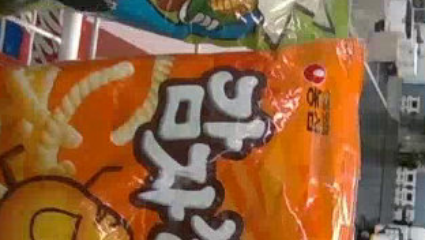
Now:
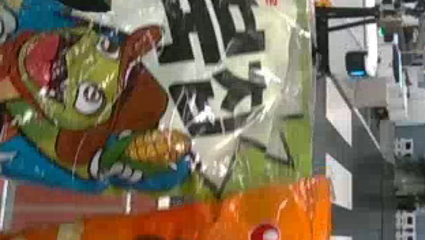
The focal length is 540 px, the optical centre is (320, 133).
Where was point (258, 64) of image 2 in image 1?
out of view
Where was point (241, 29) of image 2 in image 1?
out of view
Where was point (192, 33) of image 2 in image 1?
out of view
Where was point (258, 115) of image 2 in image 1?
out of view
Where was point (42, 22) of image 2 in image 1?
out of view
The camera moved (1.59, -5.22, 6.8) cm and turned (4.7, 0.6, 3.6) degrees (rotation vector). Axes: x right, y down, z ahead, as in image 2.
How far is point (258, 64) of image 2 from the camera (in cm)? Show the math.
Match in image 1: out of view, so can't triangulate
Depth by eye ≈ 26.4 cm
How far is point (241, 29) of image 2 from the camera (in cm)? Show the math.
Match in image 1: out of view, so can't triangulate
Depth by eye ≈ 26.1 cm
